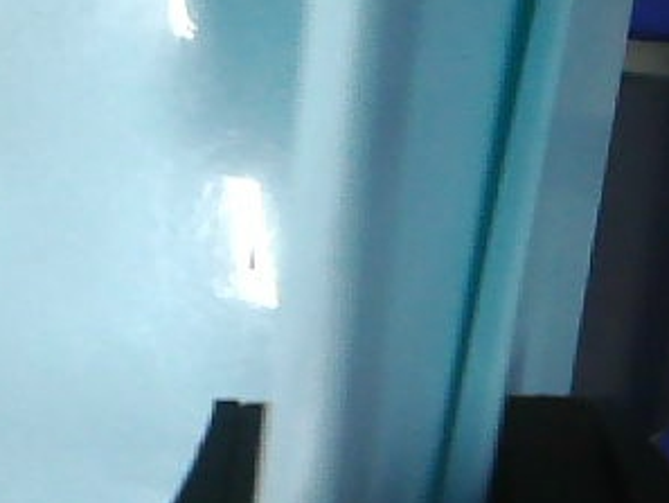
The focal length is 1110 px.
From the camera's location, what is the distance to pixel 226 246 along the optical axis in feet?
0.596

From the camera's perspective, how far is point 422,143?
0.082 meters

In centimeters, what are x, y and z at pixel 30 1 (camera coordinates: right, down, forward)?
(-4.9, -4.1, 18.3)

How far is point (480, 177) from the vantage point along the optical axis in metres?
0.097

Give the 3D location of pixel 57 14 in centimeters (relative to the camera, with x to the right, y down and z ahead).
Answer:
(-4.5, -3.9, 18.3)

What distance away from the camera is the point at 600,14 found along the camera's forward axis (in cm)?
12.8

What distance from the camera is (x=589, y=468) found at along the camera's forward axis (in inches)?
3.89

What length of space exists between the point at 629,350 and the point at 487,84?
379mm

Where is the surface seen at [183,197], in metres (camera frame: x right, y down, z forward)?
(-0.024, -0.009, 0.182)

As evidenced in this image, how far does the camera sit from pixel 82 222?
0.188 meters

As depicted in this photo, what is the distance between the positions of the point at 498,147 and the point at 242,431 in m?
0.035

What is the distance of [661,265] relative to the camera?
46.3 cm

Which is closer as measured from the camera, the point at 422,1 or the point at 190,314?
the point at 422,1

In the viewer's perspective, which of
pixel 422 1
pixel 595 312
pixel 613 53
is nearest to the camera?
pixel 422 1

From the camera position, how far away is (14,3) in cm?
18.4

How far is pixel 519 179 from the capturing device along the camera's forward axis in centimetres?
9.9

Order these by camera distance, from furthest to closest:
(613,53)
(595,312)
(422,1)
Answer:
(595,312) > (613,53) > (422,1)

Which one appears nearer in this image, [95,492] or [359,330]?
[359,330]

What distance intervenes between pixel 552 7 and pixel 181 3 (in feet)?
0.295

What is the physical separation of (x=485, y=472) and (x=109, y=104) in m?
0.108

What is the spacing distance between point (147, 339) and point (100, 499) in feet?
0.100

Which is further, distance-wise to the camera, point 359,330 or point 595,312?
point 595,312

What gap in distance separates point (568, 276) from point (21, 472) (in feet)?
0.357
